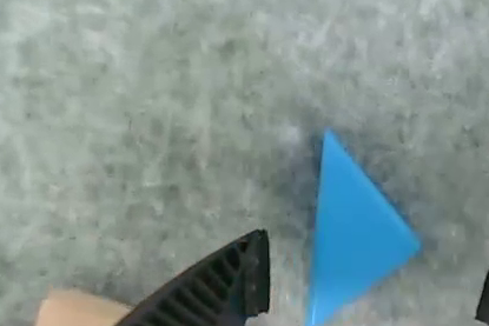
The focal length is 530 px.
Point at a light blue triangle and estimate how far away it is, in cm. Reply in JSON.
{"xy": [356, 228], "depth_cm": 12.2}
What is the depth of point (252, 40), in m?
0.125
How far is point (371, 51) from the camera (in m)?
0.124
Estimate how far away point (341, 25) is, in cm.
12.4
